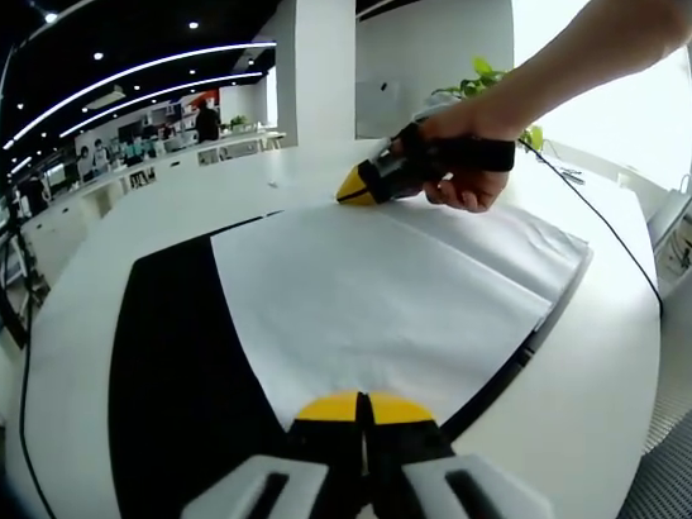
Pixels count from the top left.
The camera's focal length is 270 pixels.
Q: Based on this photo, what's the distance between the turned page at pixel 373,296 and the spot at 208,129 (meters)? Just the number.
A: 4.60
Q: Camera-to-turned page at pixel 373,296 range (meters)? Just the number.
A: 0.18
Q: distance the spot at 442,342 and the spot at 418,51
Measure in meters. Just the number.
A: 3.47
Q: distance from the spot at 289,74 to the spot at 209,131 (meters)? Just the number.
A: 2.05
